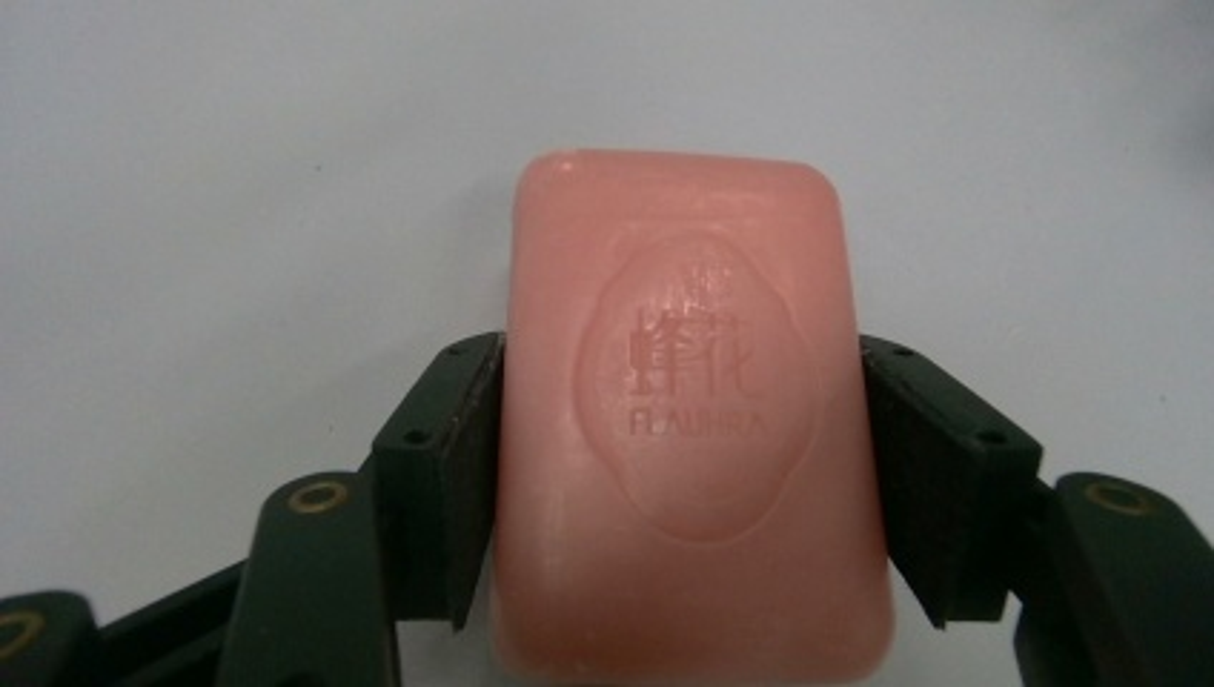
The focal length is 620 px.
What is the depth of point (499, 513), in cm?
7.7
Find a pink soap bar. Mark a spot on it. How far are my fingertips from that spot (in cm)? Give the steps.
Where the fingertips would meet: at (660, 385), depth ~ 11.4 cm
Pink soap bar: at (688, 548), depth ~ 7.1 cm
Forward = object depth - fingertip depth = 7.1 - 11.4 = -4.3 cm
Right of the fingertips ~ 0.0 cm
Down from the fingertips ~ 1.6 cm
Distance = sqrt(forward**2 + right**2 + down**2) = sqrt((-4.3)**2 + 0.0**2 + 1.6**2) = 4.6 cm
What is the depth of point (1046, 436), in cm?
11.6
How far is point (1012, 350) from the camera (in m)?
0.12
